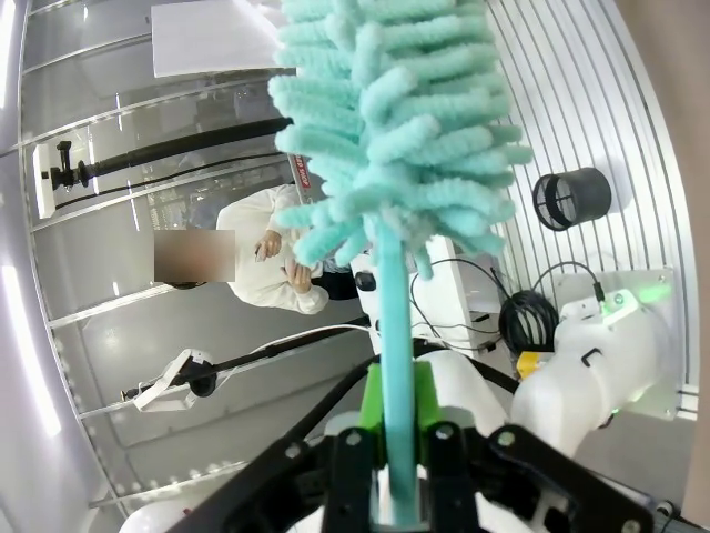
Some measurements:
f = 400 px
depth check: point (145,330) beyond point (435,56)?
Yes

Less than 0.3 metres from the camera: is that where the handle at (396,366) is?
Yes

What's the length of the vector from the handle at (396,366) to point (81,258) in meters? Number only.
2.60

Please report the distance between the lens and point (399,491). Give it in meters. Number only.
0.11

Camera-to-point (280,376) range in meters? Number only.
2.56

